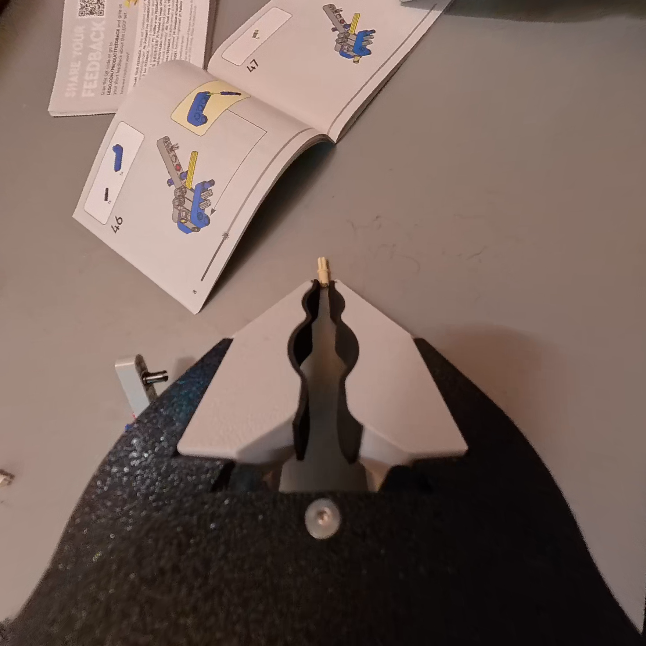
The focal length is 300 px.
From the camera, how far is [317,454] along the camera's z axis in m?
0.137

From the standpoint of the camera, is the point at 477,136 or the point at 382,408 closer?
the point at 382,408

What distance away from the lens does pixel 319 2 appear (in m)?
0.195

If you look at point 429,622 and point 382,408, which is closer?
point 429,622

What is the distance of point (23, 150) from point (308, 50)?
0.195 metres

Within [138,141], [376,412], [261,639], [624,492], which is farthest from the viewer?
[138,141]

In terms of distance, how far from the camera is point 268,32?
189 millimetres

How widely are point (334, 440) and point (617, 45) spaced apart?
0.908ft

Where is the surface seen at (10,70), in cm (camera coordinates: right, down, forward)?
(-22.2, -18.0, 20.8)

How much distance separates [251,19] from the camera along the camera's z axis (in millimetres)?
193

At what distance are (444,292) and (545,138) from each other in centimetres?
10.8

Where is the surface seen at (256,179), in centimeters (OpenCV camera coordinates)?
(-3.3, -7.1, 14.5)

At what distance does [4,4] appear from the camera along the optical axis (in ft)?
0.732

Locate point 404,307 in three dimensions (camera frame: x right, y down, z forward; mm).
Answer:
(41, -8, 148)

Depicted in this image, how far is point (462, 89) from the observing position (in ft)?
0.564

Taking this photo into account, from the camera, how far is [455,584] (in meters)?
0.044

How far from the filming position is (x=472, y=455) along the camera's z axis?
2.53 inches

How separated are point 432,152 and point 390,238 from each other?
0.059 m

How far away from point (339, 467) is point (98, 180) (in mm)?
203

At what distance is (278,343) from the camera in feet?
0.312

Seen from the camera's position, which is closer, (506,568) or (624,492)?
(506,568)

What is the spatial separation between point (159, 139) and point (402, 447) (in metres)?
0.188

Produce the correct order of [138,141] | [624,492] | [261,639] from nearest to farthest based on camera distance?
[261,639] < [624,492] < [138,141]
